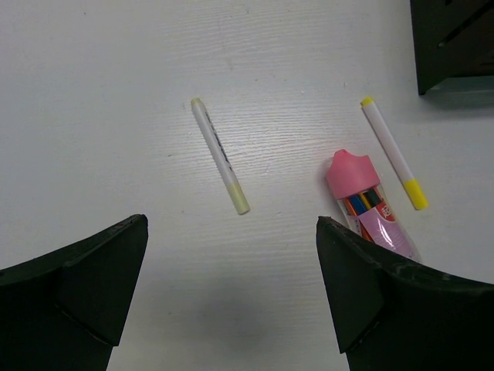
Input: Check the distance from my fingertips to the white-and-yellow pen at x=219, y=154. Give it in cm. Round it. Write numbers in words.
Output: Sixteen centimetres.
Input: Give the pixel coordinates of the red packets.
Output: Not in the image.
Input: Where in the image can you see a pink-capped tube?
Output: x=369, y=205
